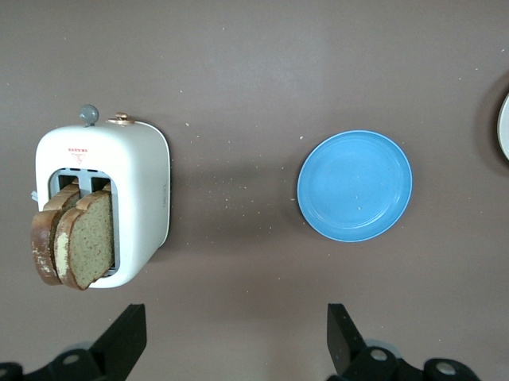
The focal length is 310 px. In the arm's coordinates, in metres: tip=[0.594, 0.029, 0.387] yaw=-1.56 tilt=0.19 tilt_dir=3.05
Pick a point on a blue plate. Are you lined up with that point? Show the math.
Blue plate: at (354, 186)
Where the gripper would land: (255, 166)
Error right in the image ~ 0.176 m
Error up in the image ~ -0.036 m
Image right, in the arm's axes = (cos(yaw), sin(yaw)) = (cos(-1.56), sin(-1.56)) = (0.011, -1.000)
Image up, in the arm's axes = (-sin(yaw), cos(yaw)) = (1.000, 0.011)
Move = error right * image right + error up * image up = 0.176 * (0.011, -1.000) + (-0.036) * (1.000, 0.011) = (-0.034, -0.176) m
New position = tip + move = (0.594, 0.029) + (-0.034, -0.176) = (0.560, -0.147) m
Length of the move = sqrt((-0.034)**2 + (-0.176)**2) = 0.179 m
Lined up (within 0.02 m)? 0.179 >= 0.02, so no
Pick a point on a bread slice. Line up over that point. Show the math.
Bread slice: at (44, 221)
Where the gripper would land: (255, 166)
Error right in the image ~ -0.227 m
Error up in the image ~ -0.015 m
Image right, in the arm's axes = (cos(yaw), sin(yaw)) = (cos(-1.56), sin(-1.56)) = (0.011, -1.000)
Image up, in the arm's axes = (-sin(yaw), cos(yaw)) = (1.000, 0.011)
Move = error right * image right + error up * image up = -0.227 * (0.011, -1.000) + (-0.015) * (1.000, 0.011) = (-0.017, 0.227) m
New position = tip + move = (0.594, 0.029) + (-0.017, 0.227) = (0.577, 0.256) m
Length of the move = sqrt((-0.017)**2 + 0.227**2) = 0.228 m
Lined up to begin with (within 0.02 m)? 0.228 >= 0.02, so no
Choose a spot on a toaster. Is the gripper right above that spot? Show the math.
Toaster: at (122, 151)
Where the gripper would land: (255, 166)
Error right in the image ~ -0.161 m
Error up in the image ~ 0.053 m
Image right, in the arm's axes = (cos(yaw), sin(yaw)) = (cos(-1.56), sin(-1.56)) = (0.011, -1.000)
Image up, in the arm's axes = (-sin(yaw), cos(yaw)) = (1.000, 0.011)
Move = error right * image right + error up * image up = -0.161 * (0.011, -1.000) + 0.053 * (1.000, 0.011) = (0.051, 0.162) m
New position = tip + move = (0.594, 0.029) + (0.051, 0.162) = (0.645, 0.191) m
Length of the move = sqrt(0.051**2 + 0.162**2) = 0.170 m
Lined up (within 0.02 m)? 0.170 >= 0.02, so no
